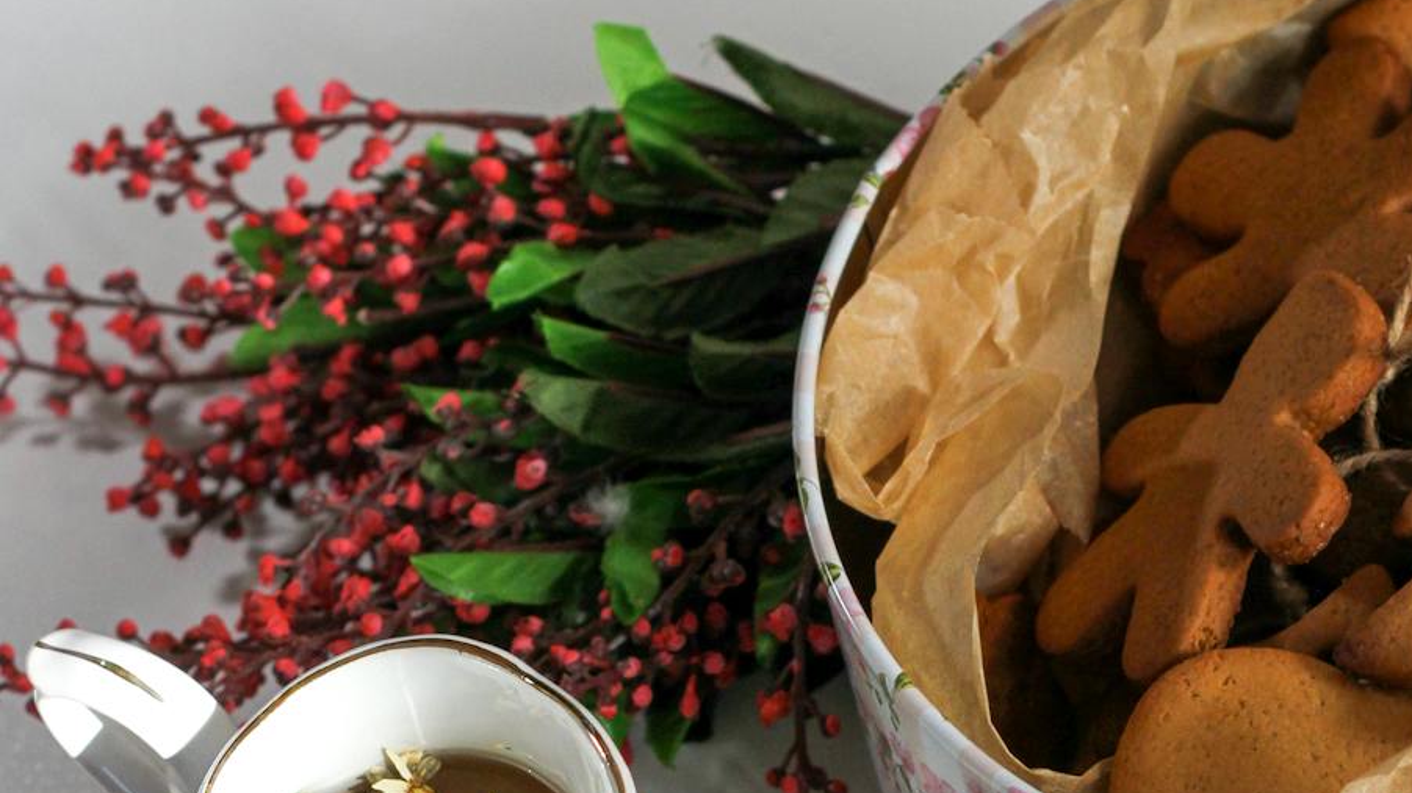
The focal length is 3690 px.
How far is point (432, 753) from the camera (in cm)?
57.6
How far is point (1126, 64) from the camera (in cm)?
63.1
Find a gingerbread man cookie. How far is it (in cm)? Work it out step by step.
Position in the image: (1221, 487)
Opposite edges: (1085, 651), (1372, 299)
Size in pixels = √((1372 − 1085)² + (651 − 299)²) = 454 px
True size ≈ 7.1 cm
Distance from the camera = focal length × true size ÷ size in pixels = 3690 × 7.1 ÷ 454 = 57.7 cm
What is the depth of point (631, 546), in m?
0.670
